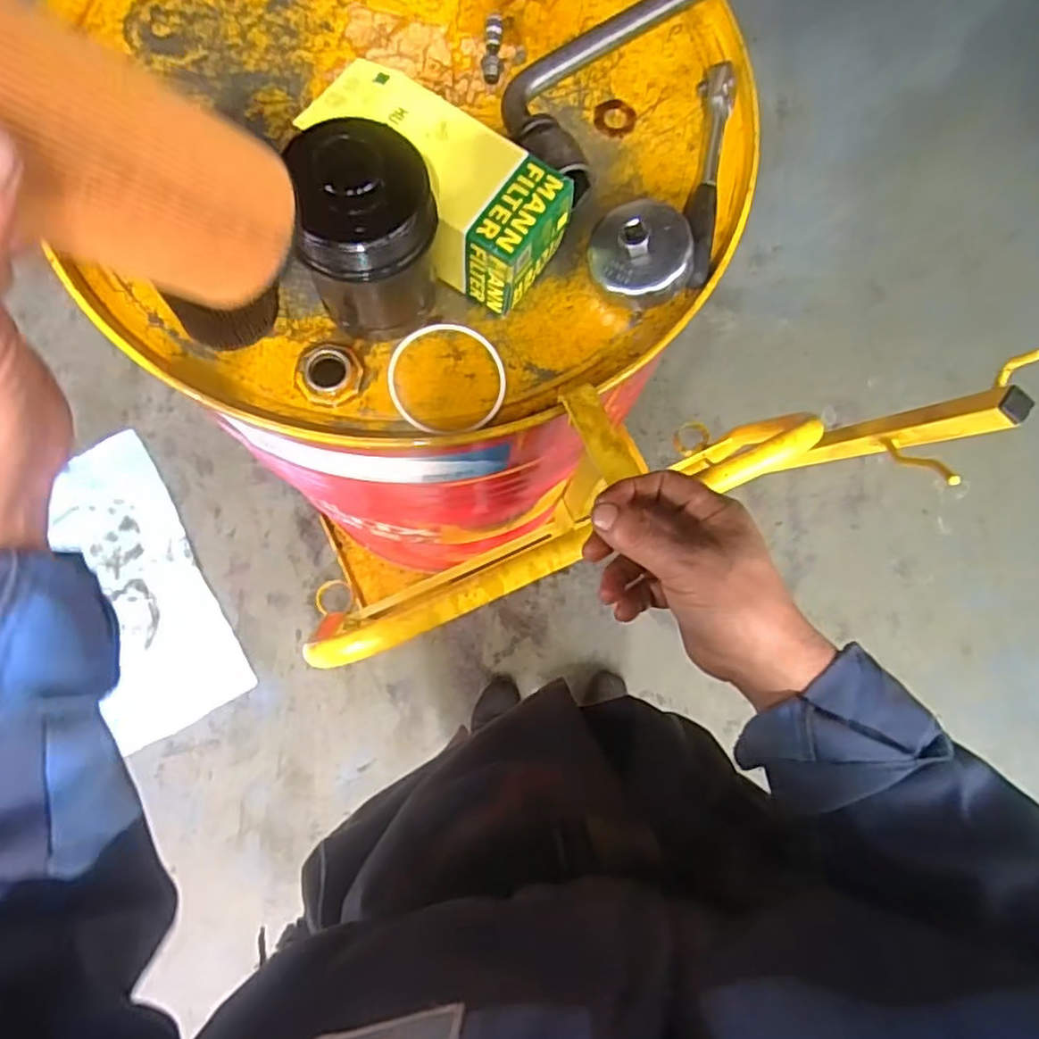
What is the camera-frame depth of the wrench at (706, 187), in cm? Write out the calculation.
Edges: (721, 62), (691, 287)
Actual size parallel to the image plane ≈ 18.0 cm
Apparent size = √((721 − 691)² + (287 − 62)²) = 227 px
Focal length ≈ 680 px
Distance = focal length × actual size ÷ apparent size = 680 × 18.0 ÷ 227 = 53.9 cm
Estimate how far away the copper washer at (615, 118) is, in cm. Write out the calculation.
Edges: (593, 118), (636, 118)
Actual size parallel to the image plane ≈ 3.6 cm
Apparent size = 636 − 593 = 43 px
Distance = focal length × actual size ÷ apparent size = 680 × 3.6 ÷ 43 = 56.9 cm
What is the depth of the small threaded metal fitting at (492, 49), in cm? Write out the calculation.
Edges: (493, 13), (491, 86)
Actual size parallel to the image plane ≈ 5.9 cm
Apparent size = √((493 − 491)² + (86 − 13)²) = 73 px
Distance = focal length × actual size ÷ apparent size = 680 × 5.9 ÷ 73 = 55.0 cm
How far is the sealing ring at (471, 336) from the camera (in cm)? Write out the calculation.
Edges: (386, 378), (507, 379)
Actual size parallel to the image plane ≈ 9.0 cm
Apparent size = √((507 − 386)² + (379 − 378)²) = 121 px
Distance = focal length × actual size ÷ apparent size = 680 × 9.0 ÷ 121 = 50.6 cm
